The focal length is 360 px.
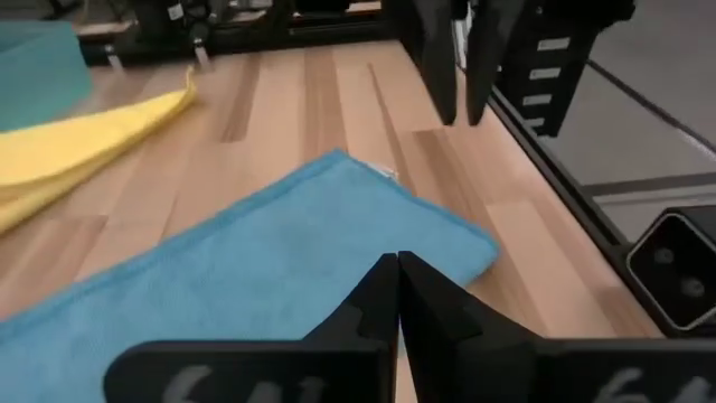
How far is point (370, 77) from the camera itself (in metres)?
0.421

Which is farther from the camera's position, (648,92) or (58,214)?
(648,92)

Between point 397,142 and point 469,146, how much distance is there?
0.061 metres

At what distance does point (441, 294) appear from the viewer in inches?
2.97

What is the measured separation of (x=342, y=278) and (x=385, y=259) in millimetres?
119

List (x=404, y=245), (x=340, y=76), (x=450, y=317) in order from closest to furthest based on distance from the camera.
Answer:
1. (x=450, y=317)
2. (x=404, y=245)
3. (x=340, y=76)

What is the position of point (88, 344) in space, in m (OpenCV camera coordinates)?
(-0.143, 0.073, 0.188)

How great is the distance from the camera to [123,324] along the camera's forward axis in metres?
0.196

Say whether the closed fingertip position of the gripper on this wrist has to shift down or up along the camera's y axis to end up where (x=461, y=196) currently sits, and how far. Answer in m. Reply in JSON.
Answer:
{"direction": "up", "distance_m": 0.026}

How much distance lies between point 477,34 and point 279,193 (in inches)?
6.62

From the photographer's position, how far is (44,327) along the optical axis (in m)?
0.196

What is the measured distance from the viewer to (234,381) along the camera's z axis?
0.036 m

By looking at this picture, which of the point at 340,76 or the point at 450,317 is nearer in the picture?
the point at 450,317

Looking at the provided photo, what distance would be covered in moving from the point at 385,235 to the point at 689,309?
0.155 meters

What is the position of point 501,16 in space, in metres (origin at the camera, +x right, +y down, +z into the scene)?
(0.068, -0.091, 0.173)

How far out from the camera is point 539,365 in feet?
0.115

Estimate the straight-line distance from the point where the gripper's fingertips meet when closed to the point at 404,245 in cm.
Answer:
12.2

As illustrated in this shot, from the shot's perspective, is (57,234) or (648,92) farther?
(648,92)

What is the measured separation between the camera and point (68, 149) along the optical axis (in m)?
0.295

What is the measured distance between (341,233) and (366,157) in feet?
0.287

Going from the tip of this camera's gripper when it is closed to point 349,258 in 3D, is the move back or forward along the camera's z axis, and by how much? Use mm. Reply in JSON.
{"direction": "forward", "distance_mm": 115}

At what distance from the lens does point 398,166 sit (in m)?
0.293

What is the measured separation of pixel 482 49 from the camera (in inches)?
6.80

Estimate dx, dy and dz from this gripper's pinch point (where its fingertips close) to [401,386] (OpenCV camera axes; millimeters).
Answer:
(8, 65, 57)

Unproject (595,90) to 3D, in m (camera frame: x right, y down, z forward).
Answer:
(1.265, -0.622, 1.935)

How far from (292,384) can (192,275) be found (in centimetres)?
20.7

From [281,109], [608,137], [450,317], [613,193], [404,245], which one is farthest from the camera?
[608,137]
